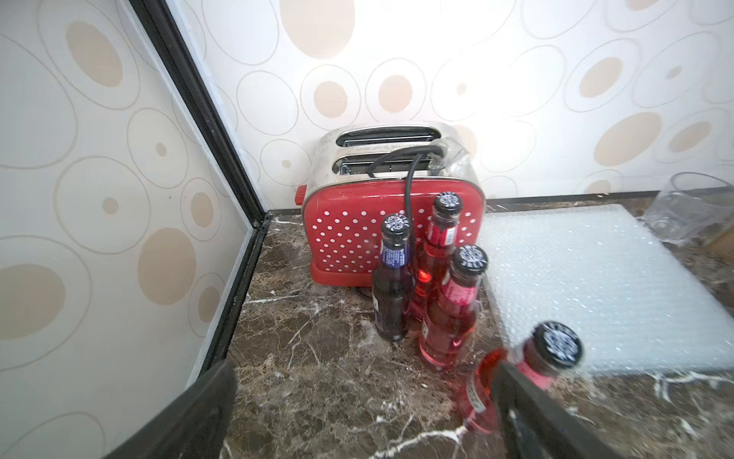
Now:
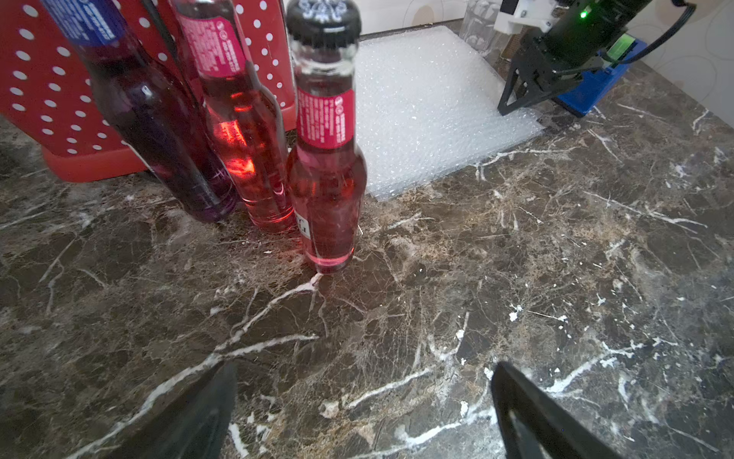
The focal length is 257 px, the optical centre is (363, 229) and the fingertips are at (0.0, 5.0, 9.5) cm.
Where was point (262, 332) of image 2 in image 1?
[410, 458]
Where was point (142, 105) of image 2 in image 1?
[395, 290]
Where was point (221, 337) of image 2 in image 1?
[381, 446]
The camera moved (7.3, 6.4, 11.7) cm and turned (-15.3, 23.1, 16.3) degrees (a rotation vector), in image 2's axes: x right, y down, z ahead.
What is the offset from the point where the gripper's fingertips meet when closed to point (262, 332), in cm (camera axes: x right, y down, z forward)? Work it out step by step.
Match in image 1: (410, 458)
Lens distortion: small
Without the rotation = (410, 458) rotated by (15.3, -23.1, -16.3) degrees = (349, 348)
Shift in x = 349 - 262 = 87 px
Pixels from centre = 349 - 363 = -14 px
Depth = (focal length * move right - pixels from centre * move ahead) / shift = (257 * 7.3 - (-14) * 11.7) / 87 = (1876.1 - (-163.8)) / 87 = 2039.9 / 87 = 23.4 cm
Right of the camera: about -9.2 cm
Down from the camera: about 8.8 cm
Offset = (right, down, depth) - fingertips = (-9.2, 8.8, 23.4) - (0.0, 5.0, 9.5) = (-9.2, 3.8, 13.9) cm
Between the fingers? no
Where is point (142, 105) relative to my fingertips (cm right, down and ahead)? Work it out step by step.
Match in image 1: (395, 290)
Lens distortion: small
Without the rotation = (395, 290) rotated by (15.3, -23.1, -16.3) degrees = (297, 224)
Shift in x = 297 - 142 = 155 px
Pixels from centre = 297 - 363 = -66 px
Depth = (focal length * move right - pixels from centre * move ahead) / shift = (257 * 7.3 - (-66) * 11.7) / 155 = (1876.1 - (-772.2)) / 155 = 2648.3 / 155 = 17.1 cm
Right of the camera: about -14.7 cm
Down from the camera: about -7.8 cm
Offset = (right, down, depth) - fingertips = (-14.7, -7.8, 17.1) - (0.0, 5.0, 9.5) = (-14.7, -12.8, 7.6) cm
Between the fingers? no
